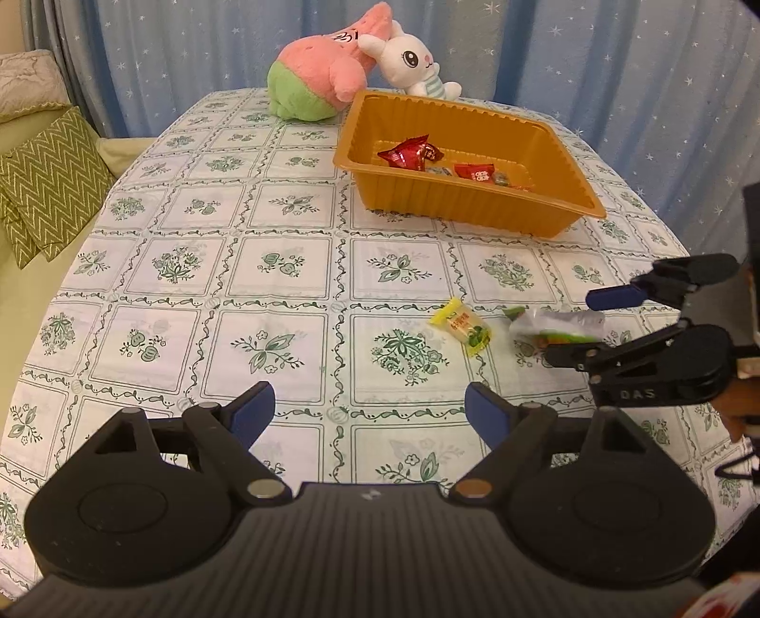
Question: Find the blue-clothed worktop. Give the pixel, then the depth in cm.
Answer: not found

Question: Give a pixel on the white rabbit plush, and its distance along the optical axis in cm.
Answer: (418,62), 45 cm

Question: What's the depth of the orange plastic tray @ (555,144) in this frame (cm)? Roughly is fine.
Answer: 37

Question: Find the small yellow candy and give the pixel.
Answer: (460,327)

